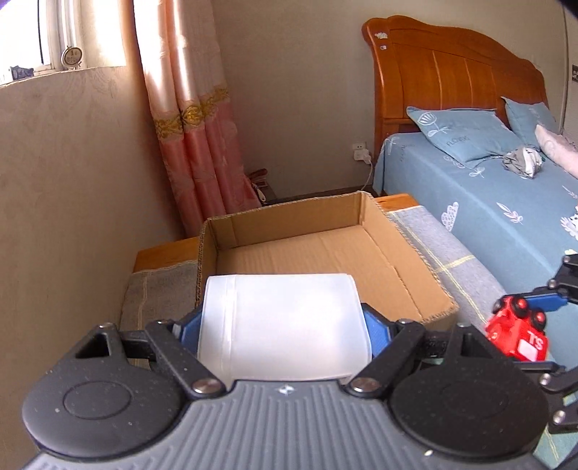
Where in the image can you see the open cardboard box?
[307, 249]

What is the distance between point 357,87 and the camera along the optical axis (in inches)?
46.88

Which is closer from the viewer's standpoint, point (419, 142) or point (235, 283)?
point (235, 283)

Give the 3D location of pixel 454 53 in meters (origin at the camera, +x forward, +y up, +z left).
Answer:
(1.000, 1.055, -0.944)

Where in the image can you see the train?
(517, 336)

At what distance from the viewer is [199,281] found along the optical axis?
29.1 centimetres

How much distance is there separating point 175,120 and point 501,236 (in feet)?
3.009

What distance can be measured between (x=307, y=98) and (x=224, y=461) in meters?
1.385

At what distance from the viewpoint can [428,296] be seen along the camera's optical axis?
0.881 ft

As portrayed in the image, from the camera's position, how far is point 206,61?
0.640 meters

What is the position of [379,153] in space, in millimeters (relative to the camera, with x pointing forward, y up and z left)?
(1287, 459, -482)

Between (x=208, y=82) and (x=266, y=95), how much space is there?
57.9 cm

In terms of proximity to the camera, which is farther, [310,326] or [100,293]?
[100,293]

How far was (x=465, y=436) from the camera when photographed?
35 millimetres

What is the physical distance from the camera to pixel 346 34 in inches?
39.65

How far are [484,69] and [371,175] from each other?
1075 millimetres

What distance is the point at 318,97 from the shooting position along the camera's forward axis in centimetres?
120.0

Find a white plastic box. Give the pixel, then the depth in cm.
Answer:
(285, 325), 11.9 cm

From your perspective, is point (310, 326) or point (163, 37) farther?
point (163, 37)

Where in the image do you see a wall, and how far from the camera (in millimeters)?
(72, 198), 270 millimeters

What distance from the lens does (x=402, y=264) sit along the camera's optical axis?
325mm
